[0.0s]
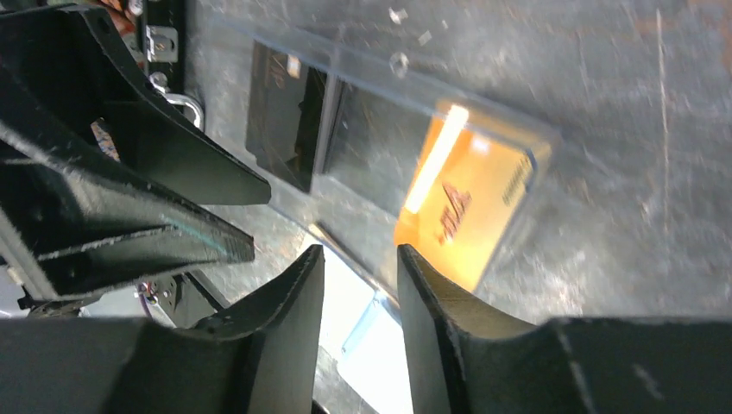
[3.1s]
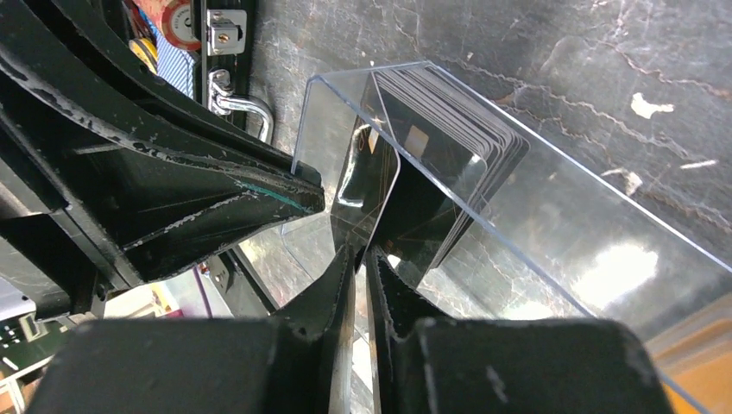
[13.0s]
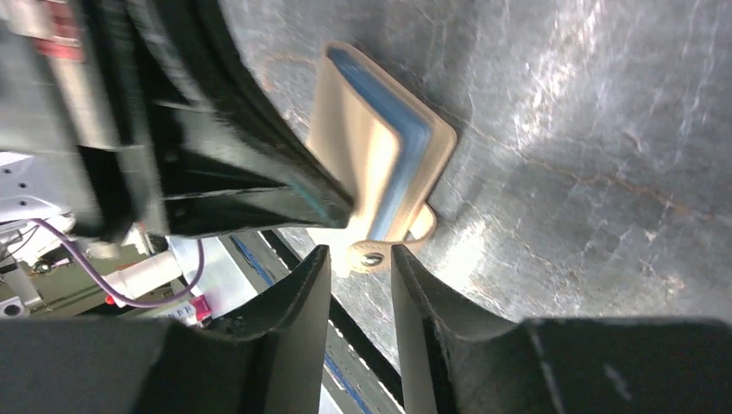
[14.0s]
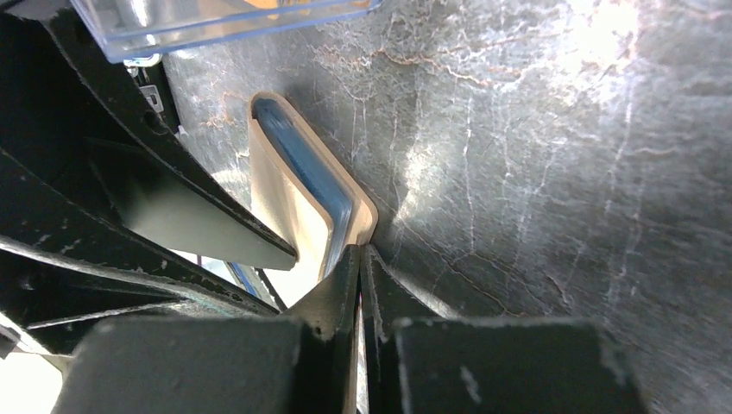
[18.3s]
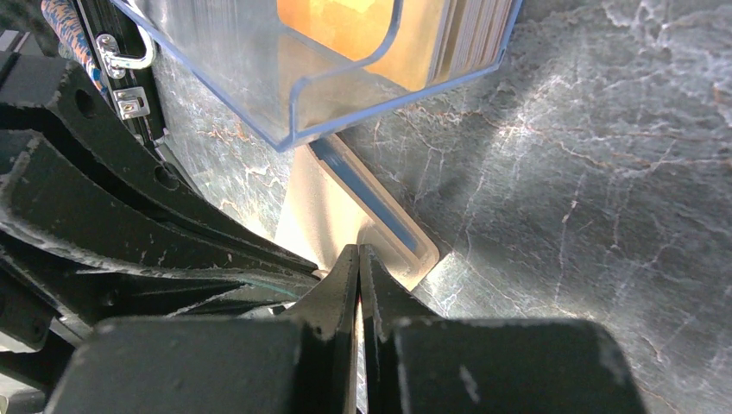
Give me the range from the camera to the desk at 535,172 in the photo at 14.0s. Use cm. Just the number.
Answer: 7.7
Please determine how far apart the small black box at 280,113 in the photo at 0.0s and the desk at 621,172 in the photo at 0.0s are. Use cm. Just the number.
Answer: 18.8
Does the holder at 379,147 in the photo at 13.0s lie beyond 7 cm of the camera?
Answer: yes
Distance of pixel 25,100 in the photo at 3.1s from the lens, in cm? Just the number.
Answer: 9.2
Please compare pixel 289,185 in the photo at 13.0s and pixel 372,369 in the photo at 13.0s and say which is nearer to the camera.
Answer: pixel 289,185 in the photo at 13.0s
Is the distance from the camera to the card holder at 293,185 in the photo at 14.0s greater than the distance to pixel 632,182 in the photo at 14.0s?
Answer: yes
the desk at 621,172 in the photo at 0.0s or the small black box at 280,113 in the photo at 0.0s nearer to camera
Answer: desk
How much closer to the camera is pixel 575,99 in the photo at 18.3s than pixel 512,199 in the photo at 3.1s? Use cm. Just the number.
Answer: 7.4
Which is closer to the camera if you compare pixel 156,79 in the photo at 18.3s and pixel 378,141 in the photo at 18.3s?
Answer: pixel 378,141 in the photo at 18.3s
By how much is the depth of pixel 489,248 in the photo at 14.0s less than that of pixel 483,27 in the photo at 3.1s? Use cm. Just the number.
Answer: 4.4
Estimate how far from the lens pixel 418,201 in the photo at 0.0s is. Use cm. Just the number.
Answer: 20.1
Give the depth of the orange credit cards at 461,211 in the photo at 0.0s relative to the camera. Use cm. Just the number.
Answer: 18.7
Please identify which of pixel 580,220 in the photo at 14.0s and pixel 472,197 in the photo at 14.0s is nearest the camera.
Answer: pixel 580,220 in the photo at 14.0s
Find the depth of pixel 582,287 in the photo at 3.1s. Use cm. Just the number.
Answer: 14.9
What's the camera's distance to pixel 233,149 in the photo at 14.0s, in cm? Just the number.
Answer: 26.7
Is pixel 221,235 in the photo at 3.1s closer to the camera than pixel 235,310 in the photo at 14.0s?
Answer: no
